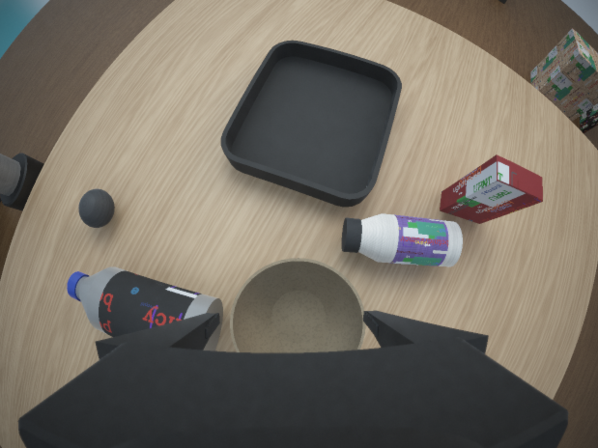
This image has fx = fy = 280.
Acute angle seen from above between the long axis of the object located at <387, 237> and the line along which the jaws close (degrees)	6°
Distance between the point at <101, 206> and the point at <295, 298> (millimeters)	221 millimeters
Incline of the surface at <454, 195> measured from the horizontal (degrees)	90°
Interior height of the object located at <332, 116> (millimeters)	24 millimeters
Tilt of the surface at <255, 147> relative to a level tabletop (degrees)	0°
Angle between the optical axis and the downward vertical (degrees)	11°
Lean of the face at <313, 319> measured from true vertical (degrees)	90°
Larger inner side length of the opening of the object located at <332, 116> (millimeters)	160 millimeters
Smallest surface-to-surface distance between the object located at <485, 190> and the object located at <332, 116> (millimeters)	76 millimeters
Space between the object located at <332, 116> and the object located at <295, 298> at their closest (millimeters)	62 millimeters
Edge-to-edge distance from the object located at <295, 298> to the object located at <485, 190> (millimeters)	127 millimeters
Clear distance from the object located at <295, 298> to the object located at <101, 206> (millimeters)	173 millimeters
